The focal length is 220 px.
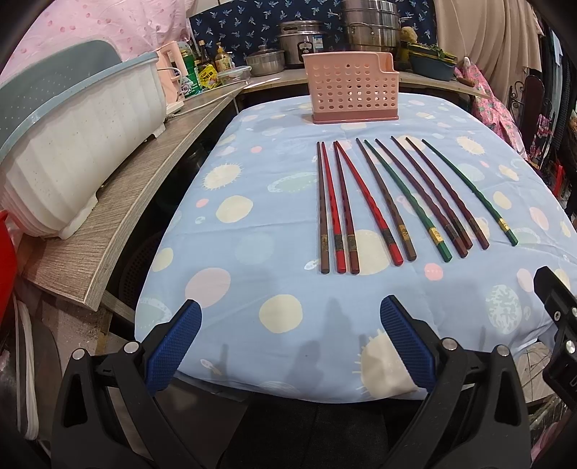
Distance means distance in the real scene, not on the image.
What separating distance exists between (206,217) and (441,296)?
0.28 metres

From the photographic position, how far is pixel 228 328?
0.17m

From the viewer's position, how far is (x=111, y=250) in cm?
17.4

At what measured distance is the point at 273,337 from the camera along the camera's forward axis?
0.16 m

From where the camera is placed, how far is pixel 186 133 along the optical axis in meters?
0.34

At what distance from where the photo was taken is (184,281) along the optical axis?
0.695 feet

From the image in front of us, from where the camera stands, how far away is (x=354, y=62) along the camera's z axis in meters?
0.30

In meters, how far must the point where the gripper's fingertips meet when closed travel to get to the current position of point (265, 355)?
0.07

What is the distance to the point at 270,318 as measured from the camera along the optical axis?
173mm

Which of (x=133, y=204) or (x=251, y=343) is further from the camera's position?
(x=133, y=204)

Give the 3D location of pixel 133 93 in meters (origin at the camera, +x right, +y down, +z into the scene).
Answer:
(-0.277, -0.250, 0.262)

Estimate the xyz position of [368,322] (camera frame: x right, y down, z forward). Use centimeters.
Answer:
(6.2, 7.0, 15.6)

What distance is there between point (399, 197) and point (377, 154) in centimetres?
9.4

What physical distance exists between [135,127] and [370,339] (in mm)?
457

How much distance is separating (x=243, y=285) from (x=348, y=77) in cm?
39.2

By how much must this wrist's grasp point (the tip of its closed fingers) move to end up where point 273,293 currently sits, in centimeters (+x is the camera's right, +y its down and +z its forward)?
(-1.4, 1.7, 5.8)

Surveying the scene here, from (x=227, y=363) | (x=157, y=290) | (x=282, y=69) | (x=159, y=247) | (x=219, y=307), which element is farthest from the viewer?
(x=282, y=69)

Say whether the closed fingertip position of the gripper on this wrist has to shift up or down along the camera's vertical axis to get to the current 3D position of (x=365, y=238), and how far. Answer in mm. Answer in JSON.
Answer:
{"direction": "up", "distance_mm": 30}

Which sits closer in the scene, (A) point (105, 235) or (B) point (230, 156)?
(A) point (105, 235)

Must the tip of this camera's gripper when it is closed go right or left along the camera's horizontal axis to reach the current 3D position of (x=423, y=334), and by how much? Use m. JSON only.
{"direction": "right", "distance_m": 0.054}

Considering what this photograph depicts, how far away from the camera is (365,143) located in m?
0.33

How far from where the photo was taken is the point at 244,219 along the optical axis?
0.26m

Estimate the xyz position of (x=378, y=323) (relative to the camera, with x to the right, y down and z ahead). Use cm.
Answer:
(7.0, 7.0, 15.4)

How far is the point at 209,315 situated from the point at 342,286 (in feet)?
0.40

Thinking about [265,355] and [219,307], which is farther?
[219,307]

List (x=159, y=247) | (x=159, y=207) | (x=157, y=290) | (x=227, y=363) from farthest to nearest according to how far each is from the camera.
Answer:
(x=159, y=207), (x=159, y=247), (x=157, y=290), (x=227, y=363)

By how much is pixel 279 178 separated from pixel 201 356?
23.6cm
